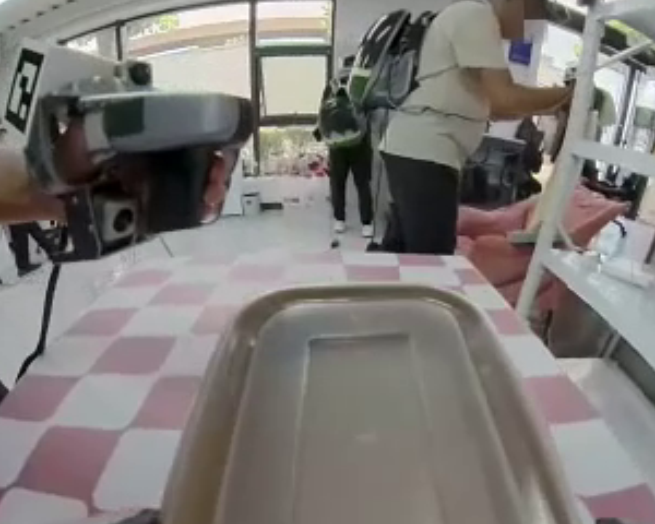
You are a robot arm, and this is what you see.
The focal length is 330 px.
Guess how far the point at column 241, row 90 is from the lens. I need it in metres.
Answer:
4.516 metres
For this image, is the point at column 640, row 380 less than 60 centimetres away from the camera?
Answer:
No
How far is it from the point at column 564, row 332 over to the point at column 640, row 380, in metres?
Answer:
0.517 metres
